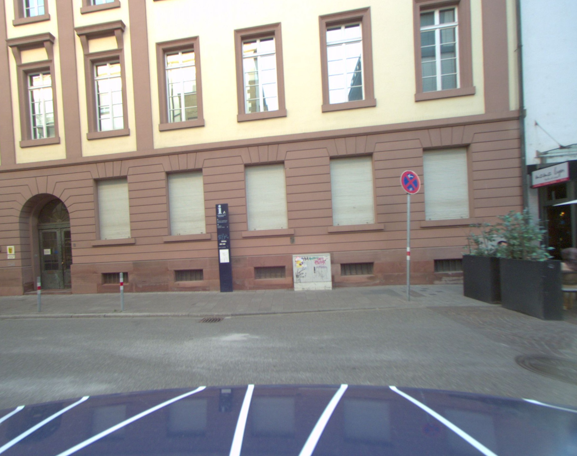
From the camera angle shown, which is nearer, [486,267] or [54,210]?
[486,267]

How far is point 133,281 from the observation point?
28.5 ft

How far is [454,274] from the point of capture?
8.88 meters

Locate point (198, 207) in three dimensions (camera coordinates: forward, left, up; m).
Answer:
(9.06, 3.11, 0.69)

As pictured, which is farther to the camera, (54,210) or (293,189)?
(54,210)

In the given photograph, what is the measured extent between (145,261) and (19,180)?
221 inches

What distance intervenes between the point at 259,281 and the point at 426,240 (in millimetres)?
5157

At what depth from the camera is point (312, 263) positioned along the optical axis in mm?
8413

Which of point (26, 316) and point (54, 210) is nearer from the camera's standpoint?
point (26, 316)

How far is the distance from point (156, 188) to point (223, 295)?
4254 mm

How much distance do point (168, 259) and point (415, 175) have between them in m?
8.13

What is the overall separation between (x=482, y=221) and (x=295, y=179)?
5.49 m

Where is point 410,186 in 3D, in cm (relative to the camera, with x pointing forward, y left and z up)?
(710, -280, 96)

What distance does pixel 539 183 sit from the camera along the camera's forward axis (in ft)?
28.1

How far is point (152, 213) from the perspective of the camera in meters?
8.81

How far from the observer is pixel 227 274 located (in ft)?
27.7

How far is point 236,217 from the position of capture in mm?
8817

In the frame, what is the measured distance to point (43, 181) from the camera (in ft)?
29.2

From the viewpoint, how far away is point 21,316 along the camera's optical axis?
6.66 m

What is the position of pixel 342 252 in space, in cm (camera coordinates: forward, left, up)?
(878, -157, -77)

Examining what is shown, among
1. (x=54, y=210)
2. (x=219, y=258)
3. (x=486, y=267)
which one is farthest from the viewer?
(x=54, y=210)

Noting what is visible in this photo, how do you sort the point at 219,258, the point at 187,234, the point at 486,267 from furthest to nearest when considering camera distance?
1. the point at 187,234
2. the point at 219,258
3. the point at 486,267

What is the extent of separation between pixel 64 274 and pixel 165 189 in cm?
542
